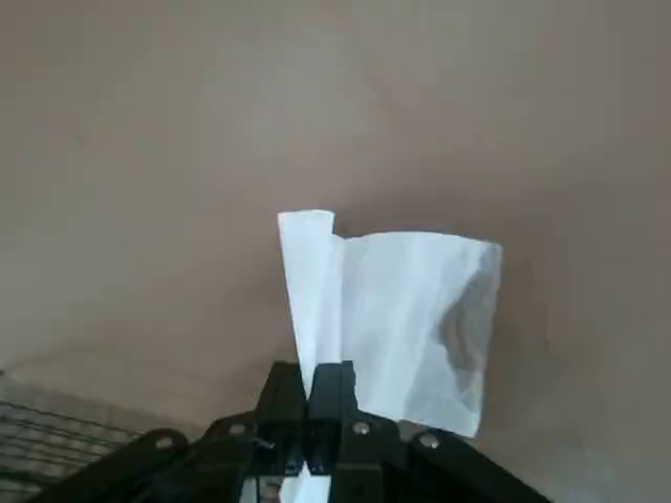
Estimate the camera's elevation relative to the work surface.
21.0 cm.

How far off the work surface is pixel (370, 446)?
12.6 cm.

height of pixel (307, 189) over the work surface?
0.0 cm.

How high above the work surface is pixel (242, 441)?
12.7 cm.

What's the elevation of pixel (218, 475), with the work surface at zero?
14.1 cm.

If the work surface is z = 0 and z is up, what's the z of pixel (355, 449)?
12.8 cm.

